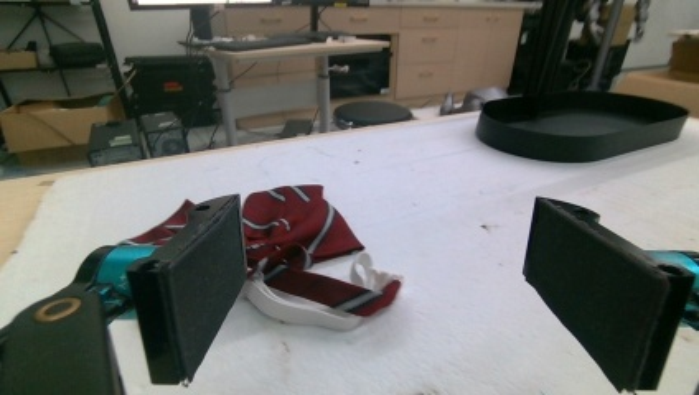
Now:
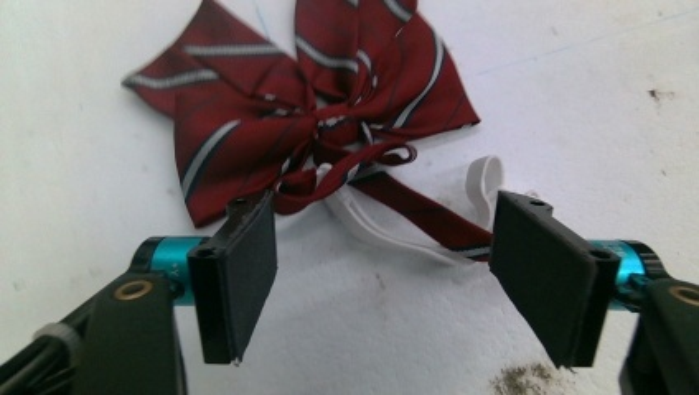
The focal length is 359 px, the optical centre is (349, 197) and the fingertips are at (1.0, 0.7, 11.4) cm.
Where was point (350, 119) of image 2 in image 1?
[268, 244]
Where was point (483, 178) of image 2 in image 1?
[358, 264]
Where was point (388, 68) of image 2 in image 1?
[297, 221]
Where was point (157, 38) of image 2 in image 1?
[147, 225]
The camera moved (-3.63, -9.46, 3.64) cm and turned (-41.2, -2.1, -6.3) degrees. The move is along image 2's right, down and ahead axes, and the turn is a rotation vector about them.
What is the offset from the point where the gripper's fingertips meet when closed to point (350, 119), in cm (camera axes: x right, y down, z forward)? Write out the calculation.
Same point in image 1: (268, 244)
Lens distortion: small
Without the rotation = (268, 244) rotated by (41.2, 2.1, 6.3) degrees = (279, -53)
Disparity in y = -53 - 119 = -172 px
Pixels from centre = -53 - 197 = -250 px
Depth = (focal length × move down - pixels from centre × move ahead) / disparity = (359 × (-9.46) - (-250) × 3.64) / (-172) = (-3396.14 - (-910)) / (-172) = -2486.14 / (-172) = 14.5 cm
Right of the camera = (x - centre x) × depth / focal length = (350 - 349) × 14.5 / 359 = 0.0 cm
Down from the camera = (y - centre y) × depth / focal length = (119 - 197) × 14.5 / 359 = -3.2 cm
From the fingertips = (right, down, depth) - fingertips = (0.0, -3.2, 14.5) - (1.0, 0.7, 11.4) = (-1.0, -3.9, 3.1) cm
Between the fingers? no
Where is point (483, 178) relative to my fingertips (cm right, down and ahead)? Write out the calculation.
Same point in image 1: (358, 264)
Lens distortion: small
Without the rotation = (358, 264) rotated by (41.2, 2.1, 6.3) degrees = (382, -13)
Disparity in y = -13 - 178 = -191 px
Pixels from centre = -13 - 197 = -210 px
Depth = (focal length × move down - pixels from centre × move ahead) / disparity = (359 × (-9.46) - (-210) × 3.64) / (-191) = (-3396.14 - (-764.4)) / (-191) = -2631.74 / (-191) = 13.8 cm
Right of the camera = (x - centre x) × depth / focal length = (483 - 349) × 13.8 / 359 = 5.2 cm
Down from the camera = (y - centre y) × depth / focal length = (178 - 197) × 13.8 / 359 = -0.7 cm
From the fingertips = (right, down, depth) - fingertips = (5.2, -0.7, 13.8) - (1.0, 0.7, 11.4) = (4.2, -1.4, 2.4) cm
Between the fingers? no
